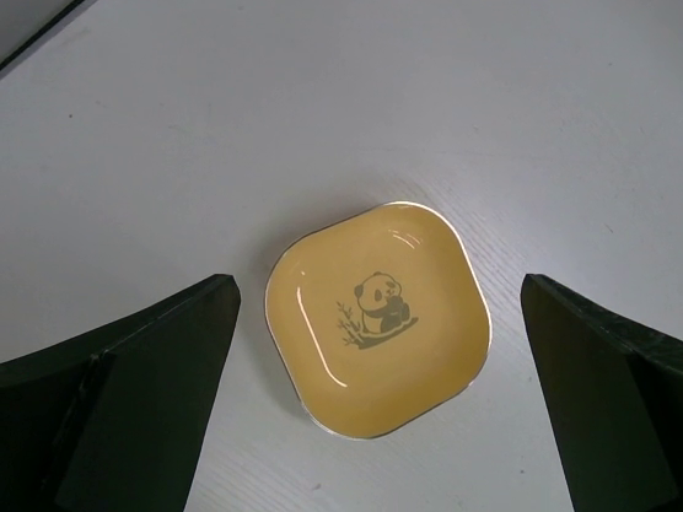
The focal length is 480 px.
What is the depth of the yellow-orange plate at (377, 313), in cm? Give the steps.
Physical size ≈ 14.2 cm
Opposite edges: (283, 361), (474, 279)
Apparent size = √((474 − 283)² + (361 − 279)²) = 208 px
Distance from the camera = focal length × physical size / apparent size = 480 × 14.2 / 208 = 32.8 cm
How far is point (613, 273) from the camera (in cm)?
41.0
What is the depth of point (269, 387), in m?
0.327
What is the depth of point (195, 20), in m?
0.324
